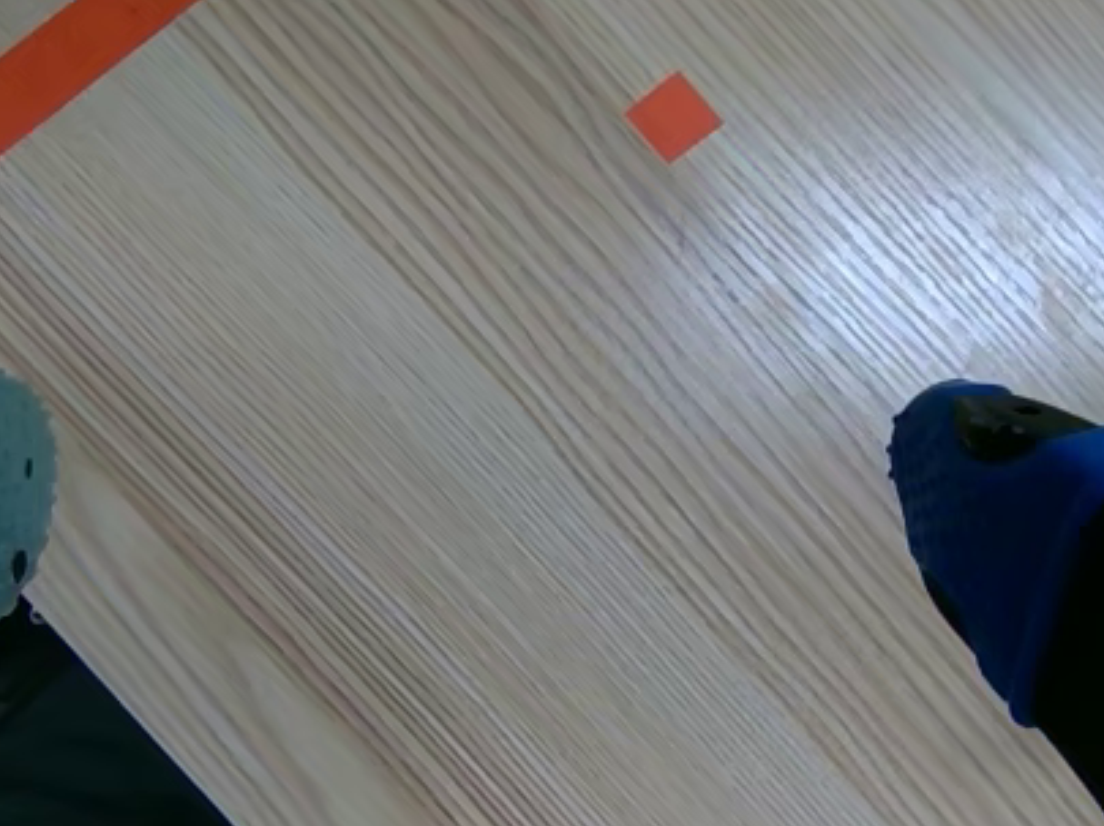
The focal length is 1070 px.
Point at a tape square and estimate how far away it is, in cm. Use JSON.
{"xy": [671, 113], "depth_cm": 29.6}
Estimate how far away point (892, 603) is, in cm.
29.3
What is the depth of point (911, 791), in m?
0.289
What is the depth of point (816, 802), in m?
0.285
